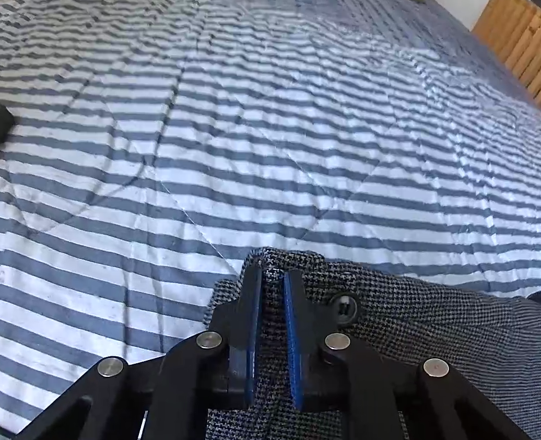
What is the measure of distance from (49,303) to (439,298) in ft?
0.720

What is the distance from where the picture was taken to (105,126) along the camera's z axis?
0.228 metres

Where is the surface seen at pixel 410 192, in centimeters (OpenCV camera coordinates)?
(12.6, -2.4, 27.1)

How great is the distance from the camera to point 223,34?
1.160 feet

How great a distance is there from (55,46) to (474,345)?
0.486m

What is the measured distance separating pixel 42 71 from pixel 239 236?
0.895 ft

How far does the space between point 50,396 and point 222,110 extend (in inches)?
10.02

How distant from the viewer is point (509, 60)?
864mm

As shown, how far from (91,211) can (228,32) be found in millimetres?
299

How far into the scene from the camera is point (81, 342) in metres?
0.145

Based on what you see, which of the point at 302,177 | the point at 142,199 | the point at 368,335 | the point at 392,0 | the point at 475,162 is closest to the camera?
the point at 368,335

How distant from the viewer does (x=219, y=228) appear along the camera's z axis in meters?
0.206

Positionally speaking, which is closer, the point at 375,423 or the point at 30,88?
the point at 375,423

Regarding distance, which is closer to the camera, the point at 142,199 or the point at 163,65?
the point at 142,199

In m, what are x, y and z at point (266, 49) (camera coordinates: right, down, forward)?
(-0.006, -0.206, 0.352)

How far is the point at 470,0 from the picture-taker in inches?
41.83

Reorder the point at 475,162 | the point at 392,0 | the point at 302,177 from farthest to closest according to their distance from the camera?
1. the point at 392,0
2. the point at 475,162
3. the point at 302,177

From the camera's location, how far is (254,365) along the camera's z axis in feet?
0.238

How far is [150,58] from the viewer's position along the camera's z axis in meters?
0.292

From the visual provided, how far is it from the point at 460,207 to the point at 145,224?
0.282m

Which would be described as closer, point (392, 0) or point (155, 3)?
point (155, 3)

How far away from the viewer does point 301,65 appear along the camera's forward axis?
34.9 cm

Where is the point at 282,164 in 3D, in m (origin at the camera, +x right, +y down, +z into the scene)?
(0.010, -0.044, 0.252)
